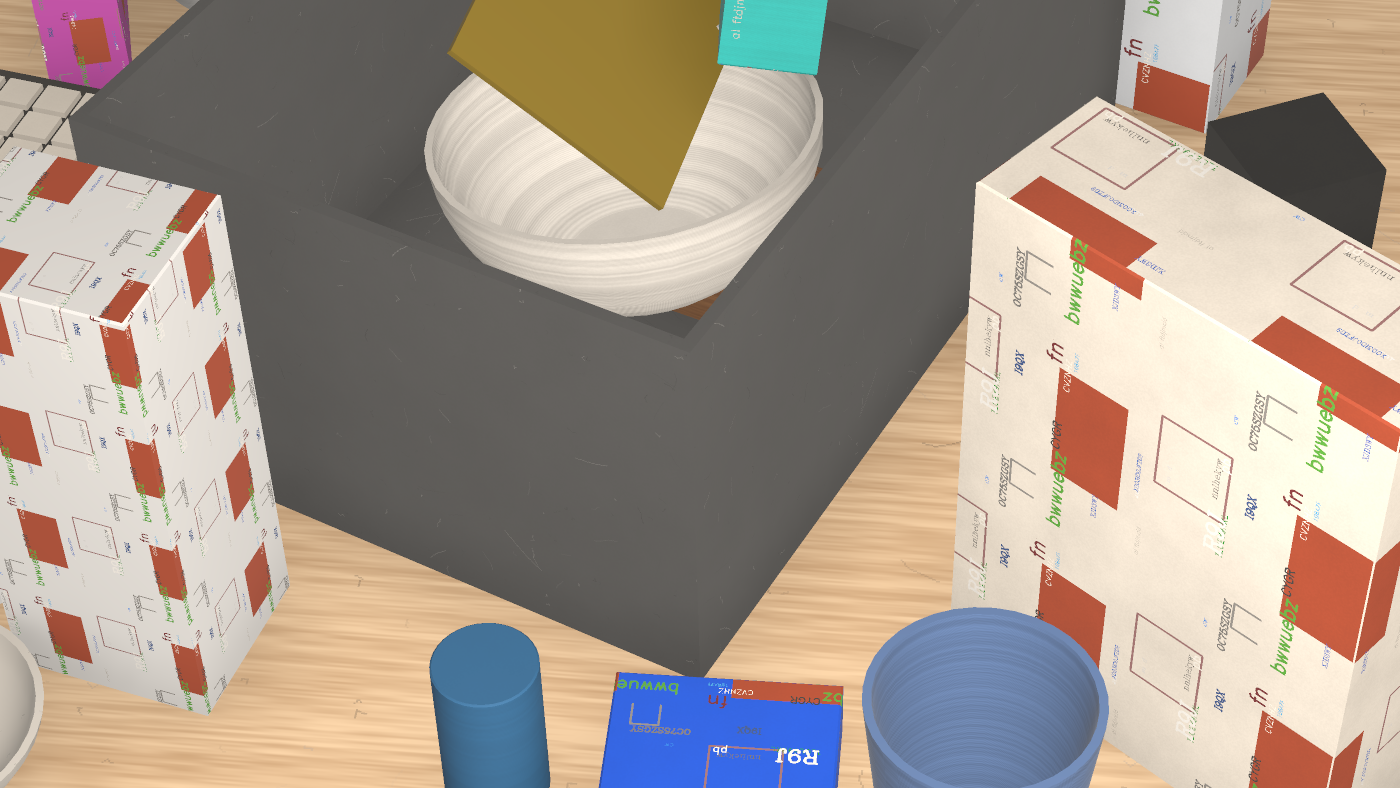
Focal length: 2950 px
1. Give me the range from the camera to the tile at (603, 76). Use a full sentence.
Looking through the camera, the tile at (603, 76) is about 1148 millimetres away.
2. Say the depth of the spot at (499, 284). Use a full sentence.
Along the camera's viewing axis, the spot at (499, 284) is 1005 millimetres out.
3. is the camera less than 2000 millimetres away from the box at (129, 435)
yes
